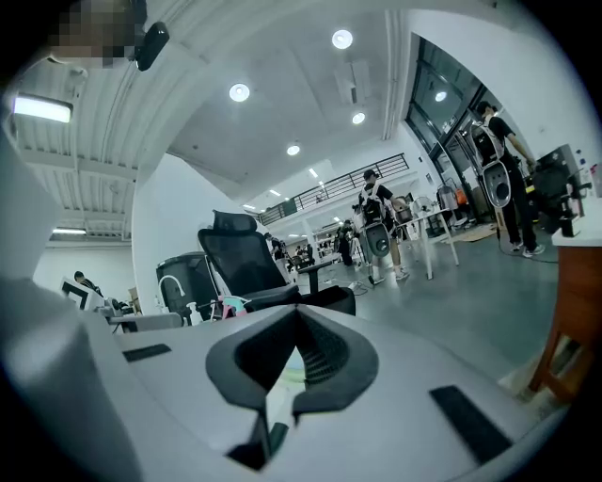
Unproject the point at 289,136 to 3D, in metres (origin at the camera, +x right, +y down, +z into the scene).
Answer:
(-0.385, -3.627, 4.508)

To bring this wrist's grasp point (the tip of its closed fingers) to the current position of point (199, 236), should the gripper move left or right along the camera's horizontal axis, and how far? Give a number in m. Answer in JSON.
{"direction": "left", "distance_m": 0.510}

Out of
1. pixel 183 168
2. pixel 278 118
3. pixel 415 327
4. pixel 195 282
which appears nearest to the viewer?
pixel 415 327

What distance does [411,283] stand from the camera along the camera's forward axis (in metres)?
1.469

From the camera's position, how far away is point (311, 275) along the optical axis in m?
0.928

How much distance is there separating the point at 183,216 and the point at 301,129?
4.554m

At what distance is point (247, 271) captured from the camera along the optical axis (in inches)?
29.95

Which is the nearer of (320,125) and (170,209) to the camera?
(170,209)

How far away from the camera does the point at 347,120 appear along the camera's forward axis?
4.098 m

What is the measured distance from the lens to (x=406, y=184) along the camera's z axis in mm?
4529

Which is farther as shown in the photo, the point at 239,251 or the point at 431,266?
the point at 431,266

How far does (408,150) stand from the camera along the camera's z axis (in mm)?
4004

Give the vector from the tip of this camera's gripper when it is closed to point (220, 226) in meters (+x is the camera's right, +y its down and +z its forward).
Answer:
(-0.461, -0.117, 0.667)

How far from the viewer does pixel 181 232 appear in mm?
2161

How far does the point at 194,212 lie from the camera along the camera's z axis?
2.584 m

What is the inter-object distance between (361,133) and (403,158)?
6.297 ft

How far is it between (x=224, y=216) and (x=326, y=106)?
5.024 meters

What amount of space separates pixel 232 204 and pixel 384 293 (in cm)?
410.2

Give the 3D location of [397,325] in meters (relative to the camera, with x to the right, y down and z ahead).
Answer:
(0.763, 0.690, 0.878)

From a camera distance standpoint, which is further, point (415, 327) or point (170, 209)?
point (170, 209)

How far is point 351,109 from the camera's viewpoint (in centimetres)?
364.0

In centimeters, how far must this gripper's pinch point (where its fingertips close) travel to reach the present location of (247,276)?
71.0

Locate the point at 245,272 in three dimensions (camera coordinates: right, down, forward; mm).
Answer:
(-302, 195, 742)

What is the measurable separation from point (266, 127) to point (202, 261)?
4678mm

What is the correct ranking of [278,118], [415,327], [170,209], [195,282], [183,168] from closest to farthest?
[415,327] < [195,282] < [170,209] < [183,168] < [278,118]

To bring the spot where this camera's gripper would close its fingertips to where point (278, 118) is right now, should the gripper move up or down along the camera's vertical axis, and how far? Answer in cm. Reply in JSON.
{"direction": "up", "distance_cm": 383.5}

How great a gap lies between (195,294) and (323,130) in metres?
5.862
